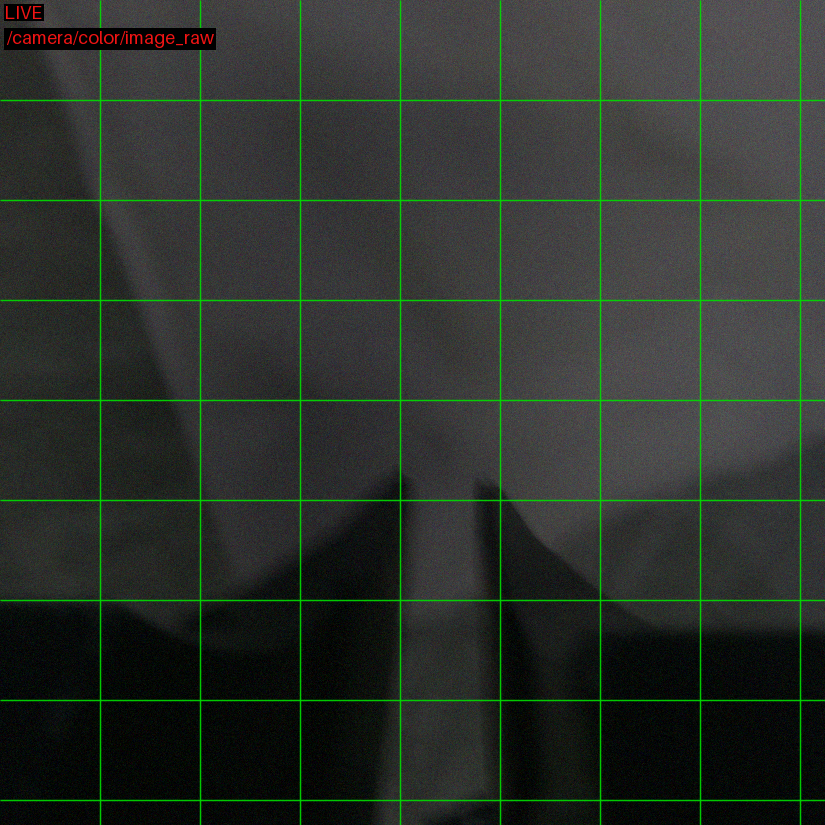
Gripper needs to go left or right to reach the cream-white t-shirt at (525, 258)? right
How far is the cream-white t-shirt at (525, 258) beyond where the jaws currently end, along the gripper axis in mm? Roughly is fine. 58
